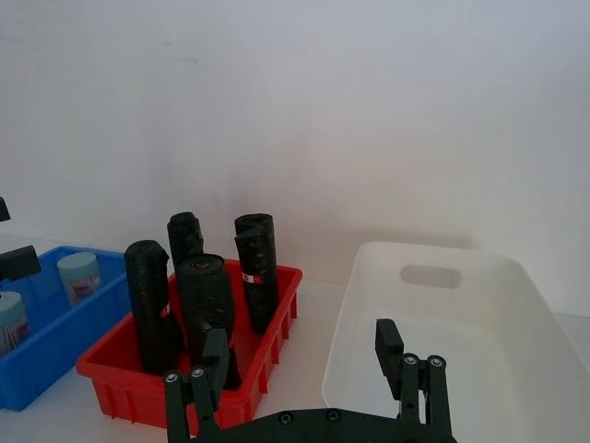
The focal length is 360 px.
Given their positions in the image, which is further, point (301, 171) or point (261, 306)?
point (301, 171)

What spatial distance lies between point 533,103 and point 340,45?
0.25 meters

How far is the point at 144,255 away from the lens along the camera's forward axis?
0.36 meters

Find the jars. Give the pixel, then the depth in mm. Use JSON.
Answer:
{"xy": [78, 275], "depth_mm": 504}

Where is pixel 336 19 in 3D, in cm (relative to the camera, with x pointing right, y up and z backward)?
(5.5, 26.4, -47.1)

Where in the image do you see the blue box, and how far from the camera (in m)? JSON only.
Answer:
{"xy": [46, 351], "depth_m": 0.398}

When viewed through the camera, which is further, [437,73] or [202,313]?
[437,73]

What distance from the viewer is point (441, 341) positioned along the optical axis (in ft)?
1.53

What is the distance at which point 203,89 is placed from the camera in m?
0.56

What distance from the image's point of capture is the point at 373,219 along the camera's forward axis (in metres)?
0.56

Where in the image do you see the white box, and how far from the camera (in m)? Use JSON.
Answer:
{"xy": [442, 323], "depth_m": 0.490}

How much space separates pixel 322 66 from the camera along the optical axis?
49.8cm

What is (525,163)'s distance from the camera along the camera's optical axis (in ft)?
1.53

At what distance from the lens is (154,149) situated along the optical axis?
0.62 metres

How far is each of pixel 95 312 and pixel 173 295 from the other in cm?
9.7

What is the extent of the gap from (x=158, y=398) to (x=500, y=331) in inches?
15.78

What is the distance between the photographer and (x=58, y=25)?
1.912 ft

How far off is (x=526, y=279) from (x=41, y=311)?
2.153 ft

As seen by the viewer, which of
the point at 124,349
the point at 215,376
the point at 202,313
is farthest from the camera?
the point at 124,349

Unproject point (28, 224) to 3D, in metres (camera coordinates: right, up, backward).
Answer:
(-0.573, -0.006, -0.775)
